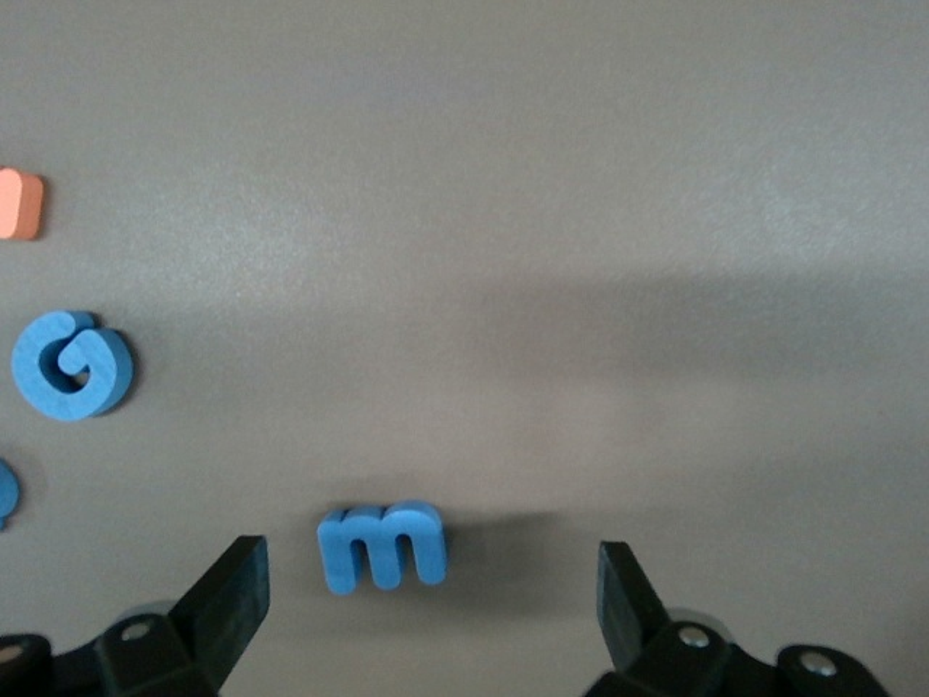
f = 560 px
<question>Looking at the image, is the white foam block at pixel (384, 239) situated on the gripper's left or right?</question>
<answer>I can't spot any white foam block.</answer>
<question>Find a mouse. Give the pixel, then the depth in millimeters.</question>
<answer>There isn't a mouse in this view.</answer>
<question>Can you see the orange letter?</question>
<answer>yes</answer>
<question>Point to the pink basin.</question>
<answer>I can't tell, because I don't see any pink basin.</answer>
